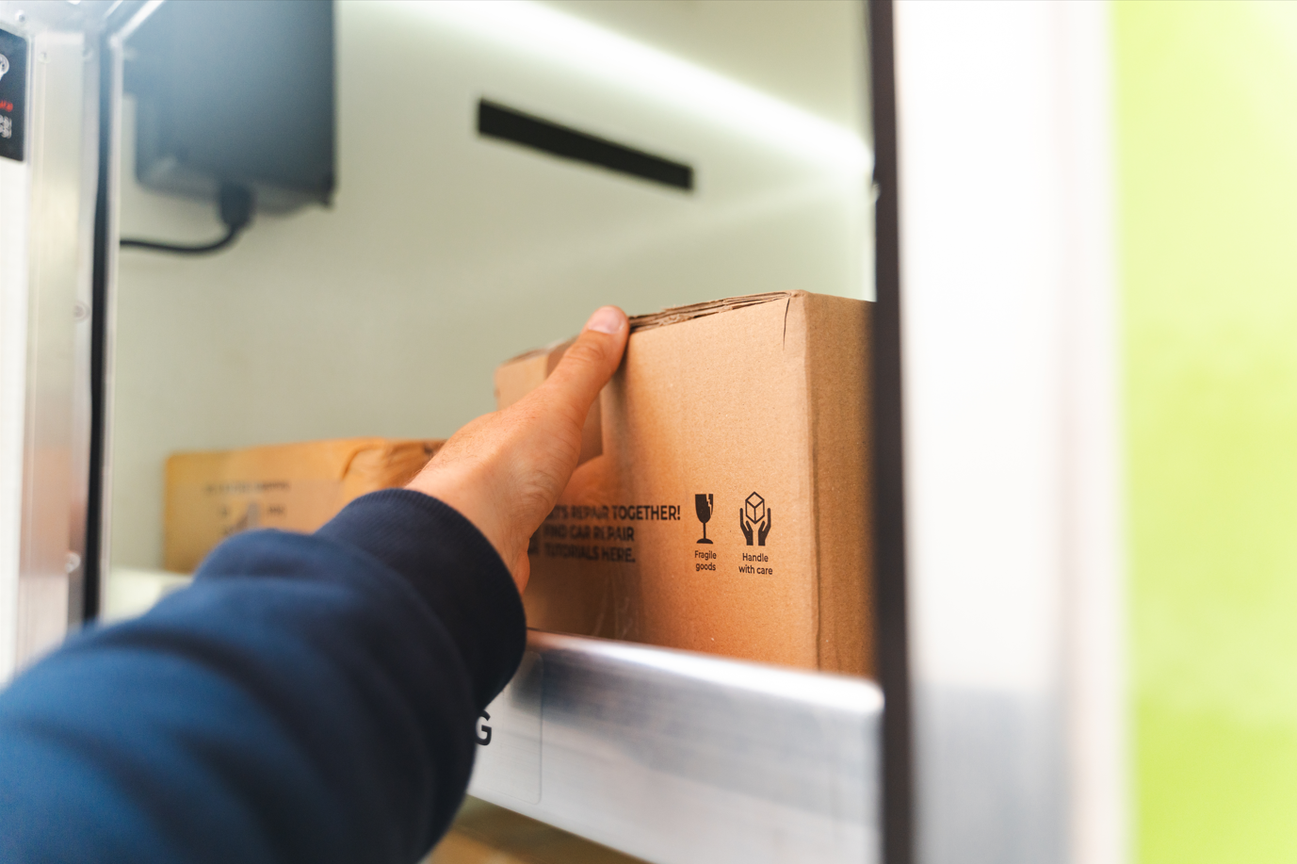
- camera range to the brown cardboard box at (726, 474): 606 mm.
